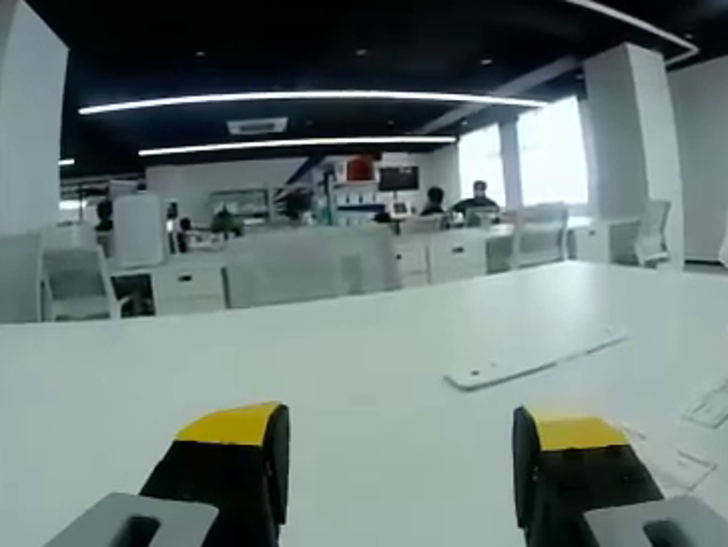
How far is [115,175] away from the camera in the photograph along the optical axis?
5.066 m

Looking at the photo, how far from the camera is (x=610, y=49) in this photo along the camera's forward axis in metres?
3.501

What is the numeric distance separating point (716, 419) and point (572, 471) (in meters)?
0.351

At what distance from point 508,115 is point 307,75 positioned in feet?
8.846

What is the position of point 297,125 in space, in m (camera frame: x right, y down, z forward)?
(-0.881, -1.909, 5.212)

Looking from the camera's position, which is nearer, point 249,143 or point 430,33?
point 430,33

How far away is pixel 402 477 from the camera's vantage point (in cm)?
29.8

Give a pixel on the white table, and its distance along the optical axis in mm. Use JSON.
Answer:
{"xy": [337, 363], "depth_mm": 591}

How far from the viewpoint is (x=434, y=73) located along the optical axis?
14.797 ft

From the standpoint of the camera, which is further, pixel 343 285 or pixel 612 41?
pixel 612 41

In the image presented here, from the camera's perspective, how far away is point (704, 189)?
145.35 inches

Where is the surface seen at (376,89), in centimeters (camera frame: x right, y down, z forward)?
(12.7, -226.4, 485.9)

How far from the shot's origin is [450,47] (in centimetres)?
389.2

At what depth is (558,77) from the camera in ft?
14.678

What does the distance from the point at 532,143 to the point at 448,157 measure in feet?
4.049

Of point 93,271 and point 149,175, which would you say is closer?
point 93,271

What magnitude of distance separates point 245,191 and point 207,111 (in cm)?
118.2

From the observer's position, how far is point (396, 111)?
5156 millimetres
